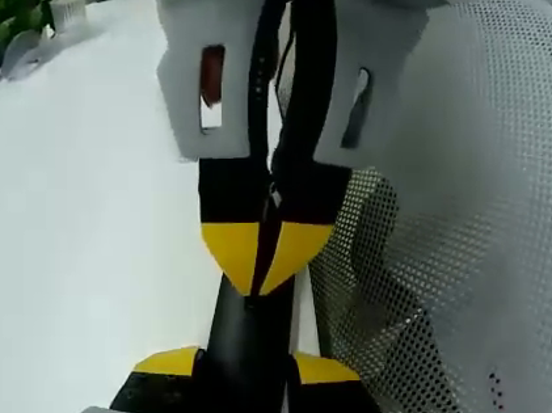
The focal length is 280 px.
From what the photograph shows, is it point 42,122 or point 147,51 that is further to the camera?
point 147,51

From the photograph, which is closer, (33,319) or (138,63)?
(33,319)

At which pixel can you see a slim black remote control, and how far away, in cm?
(248, 323), 12.0 cm

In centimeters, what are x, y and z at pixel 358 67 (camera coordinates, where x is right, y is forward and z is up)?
(2.7, 7.7, 4.3)

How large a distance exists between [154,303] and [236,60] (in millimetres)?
129

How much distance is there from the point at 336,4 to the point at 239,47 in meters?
0.032

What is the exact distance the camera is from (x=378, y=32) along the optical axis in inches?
2.73

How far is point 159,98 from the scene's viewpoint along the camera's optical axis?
0.265 metres

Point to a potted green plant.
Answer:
[11,1]

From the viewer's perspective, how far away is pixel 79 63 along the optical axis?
333mm

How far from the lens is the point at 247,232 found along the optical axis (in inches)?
4.20

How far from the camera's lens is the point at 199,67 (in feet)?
0.239

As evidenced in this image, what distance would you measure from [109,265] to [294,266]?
0.368 ft

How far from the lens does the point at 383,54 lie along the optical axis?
0.243 feet

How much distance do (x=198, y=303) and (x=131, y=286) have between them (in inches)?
1.63

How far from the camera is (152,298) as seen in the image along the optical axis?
0.138m

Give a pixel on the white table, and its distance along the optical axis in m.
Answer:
[11, 245], 0.133 m

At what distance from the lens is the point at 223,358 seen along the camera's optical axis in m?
0.107

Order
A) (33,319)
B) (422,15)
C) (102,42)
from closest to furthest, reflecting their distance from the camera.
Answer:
(422,15) < (33,319) < (102,42)

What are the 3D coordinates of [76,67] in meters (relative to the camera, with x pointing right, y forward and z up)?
(-0.318, 0.324, 0.234)
